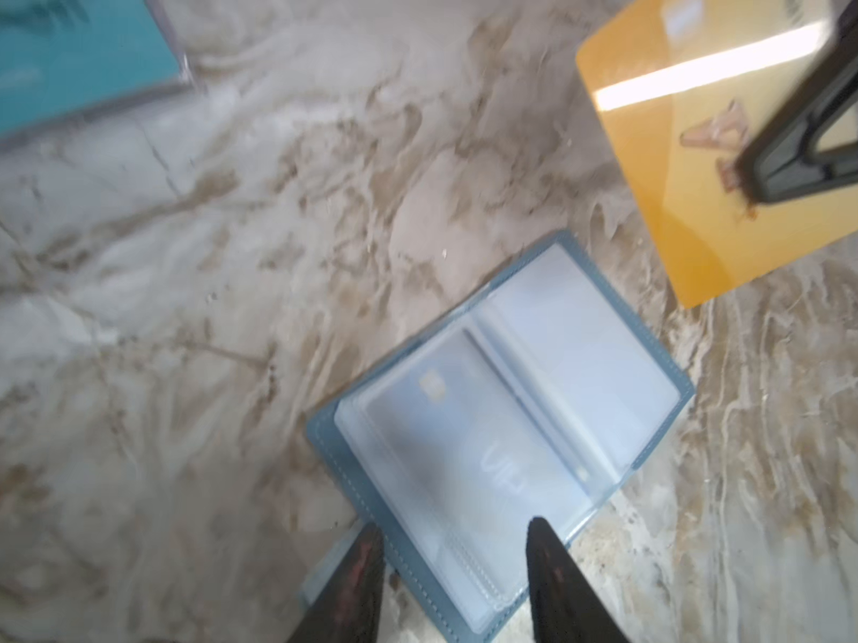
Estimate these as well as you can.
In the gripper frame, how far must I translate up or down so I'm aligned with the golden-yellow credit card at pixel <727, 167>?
Up by 0.082 m.

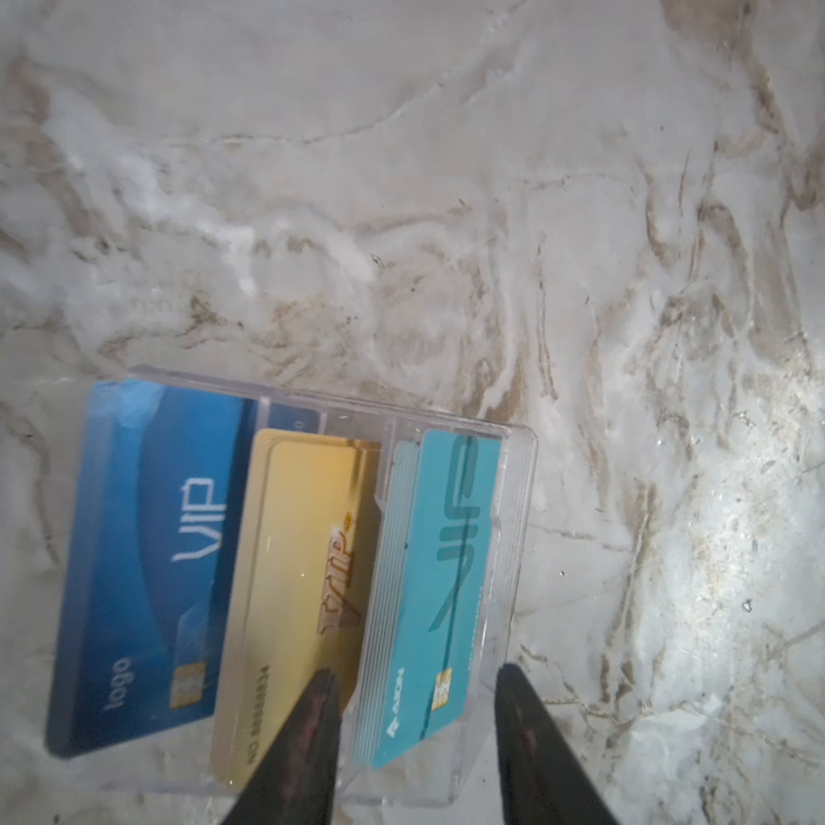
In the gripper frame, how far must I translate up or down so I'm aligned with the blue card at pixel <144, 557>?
Up by 0.010 m.

